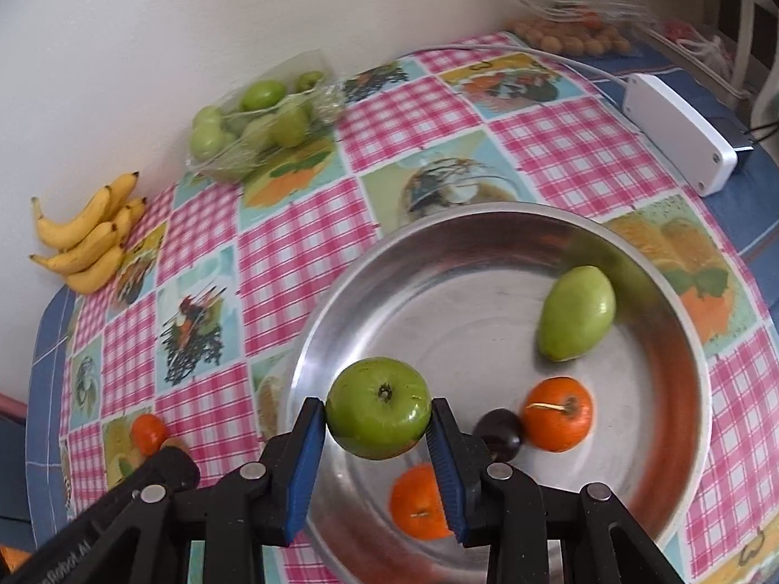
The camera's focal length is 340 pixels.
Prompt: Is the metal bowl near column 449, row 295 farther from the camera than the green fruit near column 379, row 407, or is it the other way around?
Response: My answer is the metal bowl.

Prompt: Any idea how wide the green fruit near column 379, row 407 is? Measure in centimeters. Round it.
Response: Around 3 centimeters across.

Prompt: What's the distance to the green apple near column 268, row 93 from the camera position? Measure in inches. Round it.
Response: Close to 12 inches.

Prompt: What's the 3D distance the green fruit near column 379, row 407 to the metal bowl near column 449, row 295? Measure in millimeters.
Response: Best guess: 123 millimeters.

